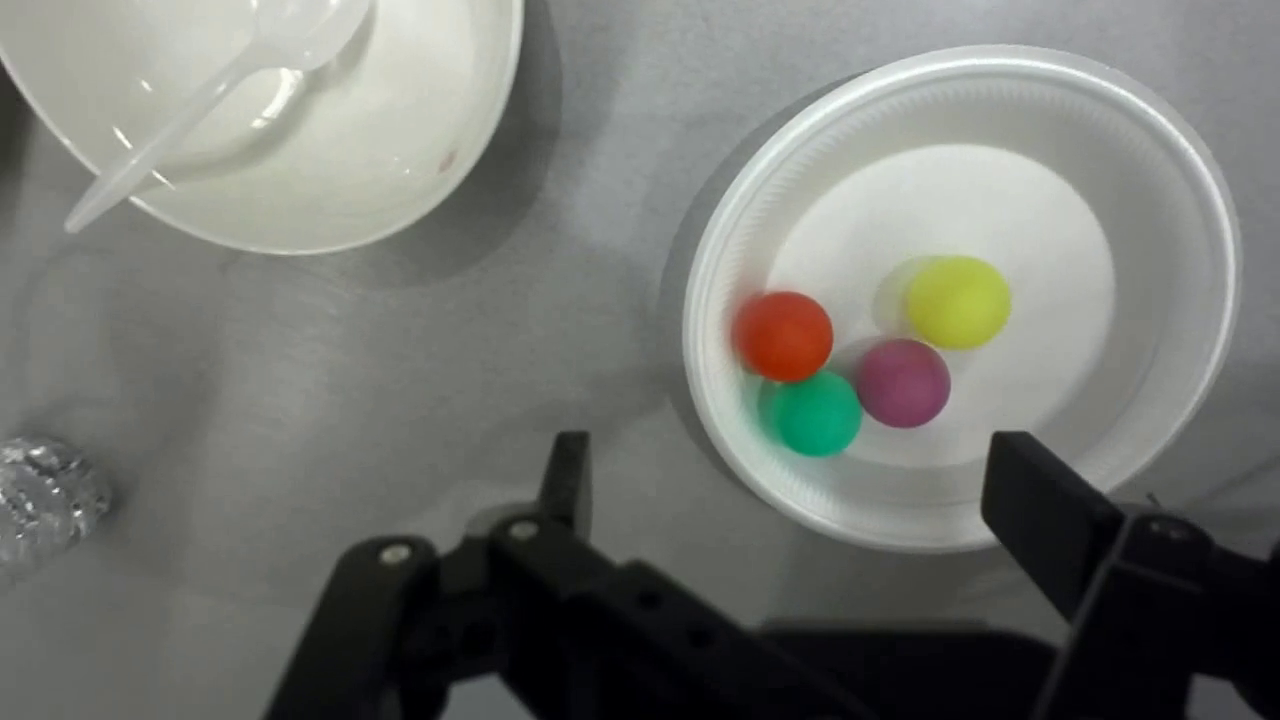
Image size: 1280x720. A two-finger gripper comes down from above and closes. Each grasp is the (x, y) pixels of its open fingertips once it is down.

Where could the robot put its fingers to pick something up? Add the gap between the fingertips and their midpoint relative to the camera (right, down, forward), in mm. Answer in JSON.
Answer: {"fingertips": [[887, 262], [971, 358]], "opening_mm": 61, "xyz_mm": [127, -23, 325]}

